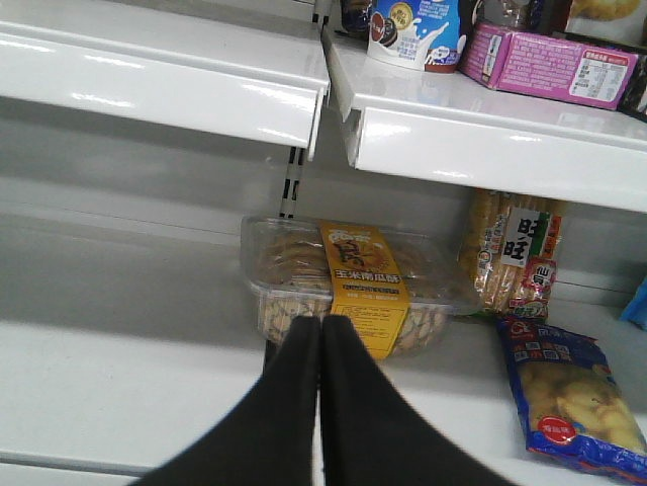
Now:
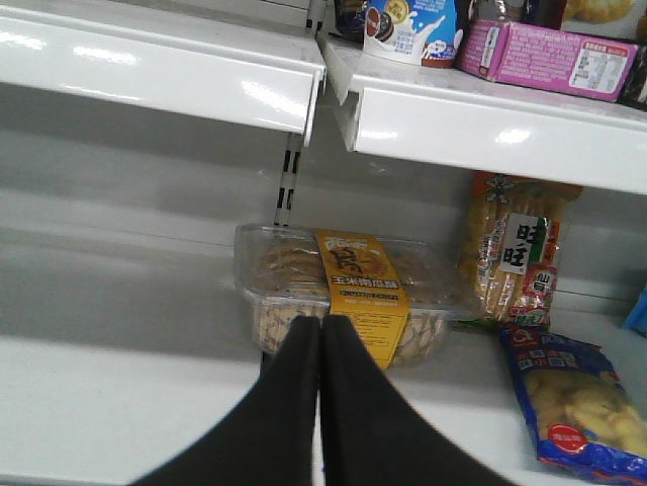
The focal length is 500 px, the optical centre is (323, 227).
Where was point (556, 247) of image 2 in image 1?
[557, 241]
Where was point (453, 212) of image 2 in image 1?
[456, 204]
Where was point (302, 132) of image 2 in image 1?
[306, 146]
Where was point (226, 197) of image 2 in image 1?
[233, 187]
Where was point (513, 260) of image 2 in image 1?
[513, 253]
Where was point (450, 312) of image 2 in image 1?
[449, 306]
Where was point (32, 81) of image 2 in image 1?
[48, 95]
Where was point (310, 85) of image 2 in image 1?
[314, 101]
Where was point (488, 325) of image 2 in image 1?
[487, 316]
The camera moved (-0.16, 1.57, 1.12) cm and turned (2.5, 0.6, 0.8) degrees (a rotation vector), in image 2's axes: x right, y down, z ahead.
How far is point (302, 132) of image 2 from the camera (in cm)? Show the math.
Same point in image 1: (306, 146)
Lens distortion: small
Corrected for the turn = (306, 146) rotated by (-2.5, -0.6, -0.8) degrees = (300, 168)
Shift in y = 168 - 132 = 36 px
Pixels from centre = 168 - 227 = -59 px
Depth = (focal length · move down - pixels from centre · move ahead) / shift = (500 · 1.57 - (-59) · 1.12) / 36 = (785 - (-66.08)) / 36 = 851.08 / 36 = 23.6 cm
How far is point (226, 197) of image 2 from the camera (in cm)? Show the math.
Same point in image 1: (233, 187)
Lens distortion: small
Corrected for the turn = (233, 187) rotated by (-2.5, -0.6, -0.8) degrees = (227, 210)
Shift in y = 210 - 197 = 13 px
Pixels from centre = 210 - 227 = -17 px
Depth = (focal length · move down - pixels from centre · move ahead) / shift = (500 · 1.57 - (-17) · 1.12) / 13 = (785 - (-19.04)) / 13 = 804.04 / 13 = 61.8 cm
